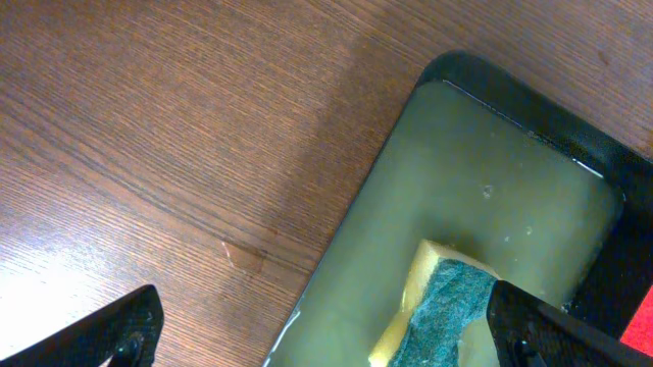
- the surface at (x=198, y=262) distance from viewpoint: 22 cm
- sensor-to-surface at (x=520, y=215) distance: 23 cm
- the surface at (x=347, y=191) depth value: 22 cm
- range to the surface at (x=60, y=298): 22 cm
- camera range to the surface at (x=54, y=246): 21 cm
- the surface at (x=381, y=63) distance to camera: 22 cm
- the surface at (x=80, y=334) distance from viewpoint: 7 cm
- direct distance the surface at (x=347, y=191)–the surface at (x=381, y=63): 9 cm
